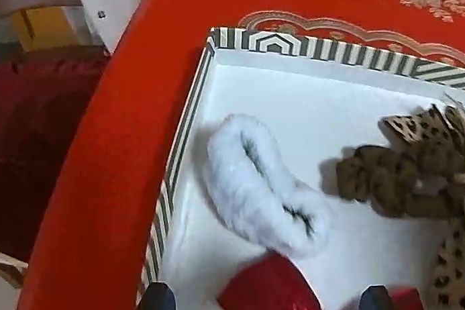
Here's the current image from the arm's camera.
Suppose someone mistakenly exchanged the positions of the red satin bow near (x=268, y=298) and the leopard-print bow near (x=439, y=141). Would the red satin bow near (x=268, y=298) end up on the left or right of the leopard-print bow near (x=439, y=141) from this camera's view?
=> Right.
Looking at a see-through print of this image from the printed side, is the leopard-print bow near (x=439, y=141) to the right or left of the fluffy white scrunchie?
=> Right.
